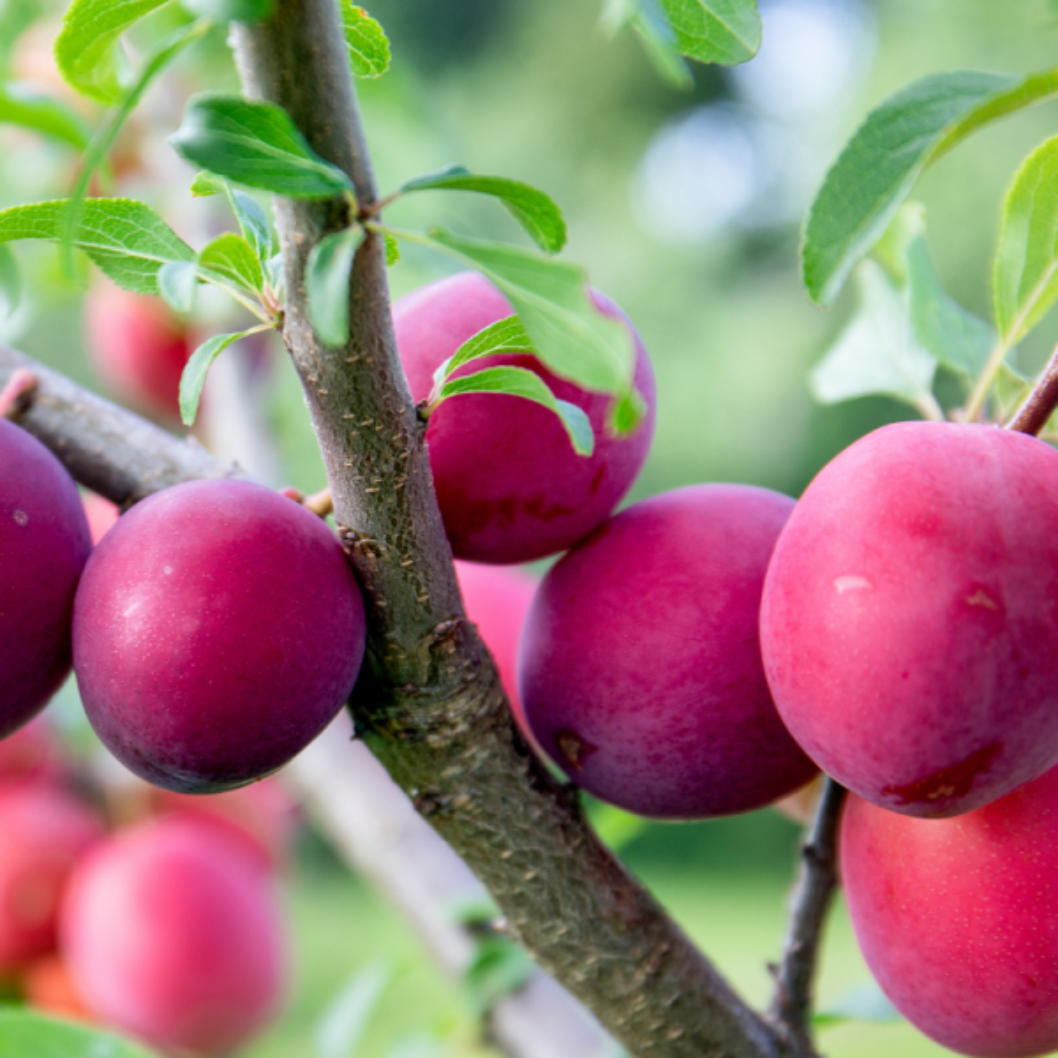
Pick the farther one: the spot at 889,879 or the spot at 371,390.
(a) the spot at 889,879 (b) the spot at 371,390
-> a
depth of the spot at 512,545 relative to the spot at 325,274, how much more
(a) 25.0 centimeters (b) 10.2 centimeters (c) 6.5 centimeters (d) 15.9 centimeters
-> c
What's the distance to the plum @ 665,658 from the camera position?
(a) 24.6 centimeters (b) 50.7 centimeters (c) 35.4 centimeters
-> a
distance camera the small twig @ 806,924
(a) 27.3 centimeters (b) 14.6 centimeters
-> a
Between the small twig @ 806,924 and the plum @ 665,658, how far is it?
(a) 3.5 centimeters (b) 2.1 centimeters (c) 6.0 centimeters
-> c
